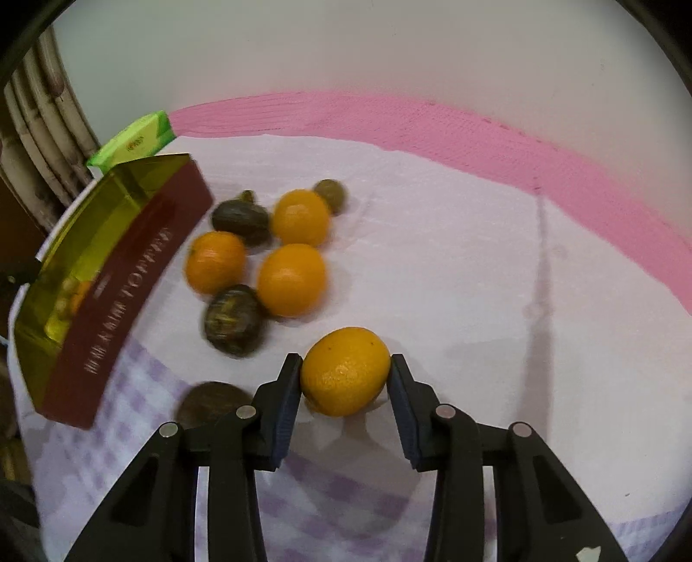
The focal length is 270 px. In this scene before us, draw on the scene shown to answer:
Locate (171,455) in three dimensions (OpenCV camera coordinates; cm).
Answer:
(-4.7, 4.4, 5.1)

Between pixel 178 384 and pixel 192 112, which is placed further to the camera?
pixel 192 112

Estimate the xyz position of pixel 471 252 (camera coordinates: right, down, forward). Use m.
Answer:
(0.083, -0.027, 0.160)

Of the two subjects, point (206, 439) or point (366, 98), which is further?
point (366, 98)

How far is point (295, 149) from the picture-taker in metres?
0.24

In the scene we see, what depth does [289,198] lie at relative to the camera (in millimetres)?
150

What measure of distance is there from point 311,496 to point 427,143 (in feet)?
0.97

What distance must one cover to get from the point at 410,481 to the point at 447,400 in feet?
0.15

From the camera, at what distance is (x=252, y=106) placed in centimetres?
32.3

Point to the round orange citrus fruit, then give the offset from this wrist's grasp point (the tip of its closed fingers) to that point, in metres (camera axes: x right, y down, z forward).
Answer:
[346, 371], offset (0.000, -0.008, -0.034)

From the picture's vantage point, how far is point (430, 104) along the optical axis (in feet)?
0.90

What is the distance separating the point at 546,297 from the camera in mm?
137

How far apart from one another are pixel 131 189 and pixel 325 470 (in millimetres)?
358

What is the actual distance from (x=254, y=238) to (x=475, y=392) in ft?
0.51

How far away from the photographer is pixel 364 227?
176mm

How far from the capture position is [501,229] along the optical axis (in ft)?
0.55

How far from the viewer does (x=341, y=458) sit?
0.357 feet

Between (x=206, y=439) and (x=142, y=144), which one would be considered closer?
(x=206, y=439)
